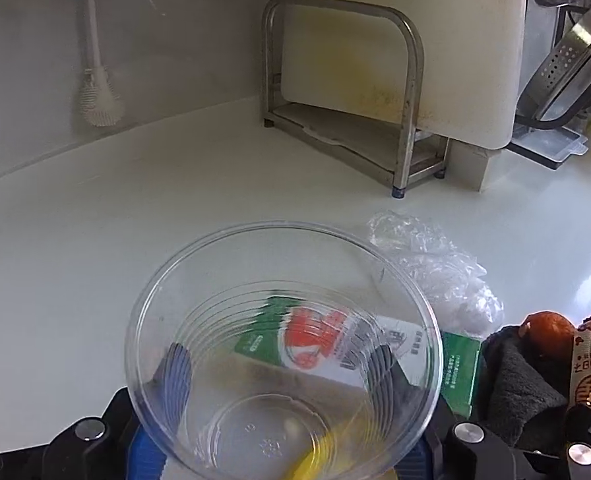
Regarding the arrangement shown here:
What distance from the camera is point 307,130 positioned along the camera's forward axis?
0.432 m

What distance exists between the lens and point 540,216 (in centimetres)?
35.6

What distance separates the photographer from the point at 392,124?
40.5 cm

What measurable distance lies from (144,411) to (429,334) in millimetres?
68

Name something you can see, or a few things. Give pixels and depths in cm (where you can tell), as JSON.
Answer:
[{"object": "clear plastic cup", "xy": [208, 331]}, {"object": "metal stand", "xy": [386, 28], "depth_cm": 30.4}]

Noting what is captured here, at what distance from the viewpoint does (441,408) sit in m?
0.084

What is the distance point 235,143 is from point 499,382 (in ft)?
1.248

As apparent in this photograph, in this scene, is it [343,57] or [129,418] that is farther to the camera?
[343,57]

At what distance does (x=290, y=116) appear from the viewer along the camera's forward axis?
0.460m

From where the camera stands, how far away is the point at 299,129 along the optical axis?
1.485ft

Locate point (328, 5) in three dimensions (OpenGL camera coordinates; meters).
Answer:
(0.033, 0.220, -0.333)

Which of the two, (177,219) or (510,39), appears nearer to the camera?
(510,39)

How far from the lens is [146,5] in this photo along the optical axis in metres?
0.340

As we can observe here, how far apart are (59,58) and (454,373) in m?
0.414

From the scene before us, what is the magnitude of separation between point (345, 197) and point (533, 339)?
0.214 m

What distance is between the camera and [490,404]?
167 millimetres

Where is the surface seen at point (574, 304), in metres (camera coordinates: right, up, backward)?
(0.220, -0.049, -0.259)

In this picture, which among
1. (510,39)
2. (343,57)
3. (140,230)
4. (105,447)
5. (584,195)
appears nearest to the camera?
(105,447)
